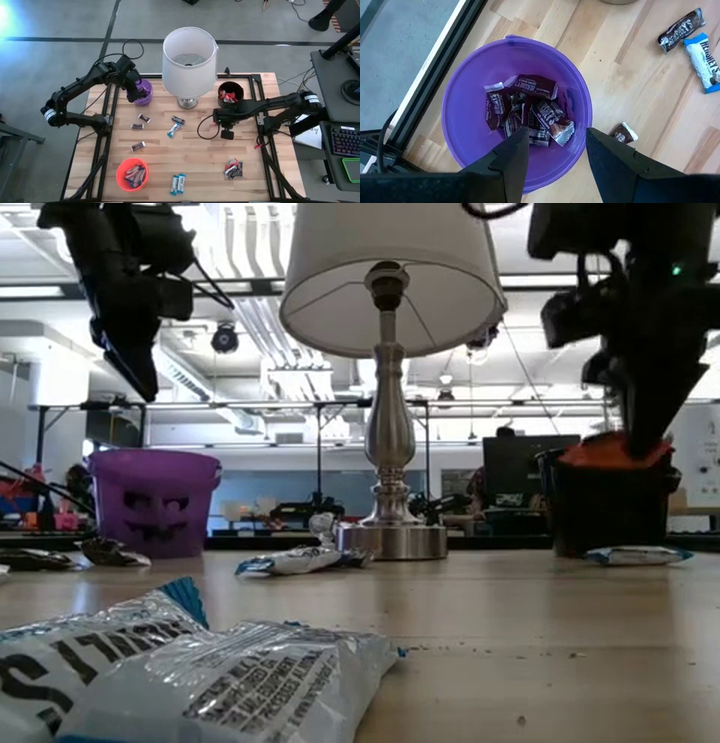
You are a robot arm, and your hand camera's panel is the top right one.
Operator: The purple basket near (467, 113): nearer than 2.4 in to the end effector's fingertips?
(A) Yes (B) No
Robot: (B) No
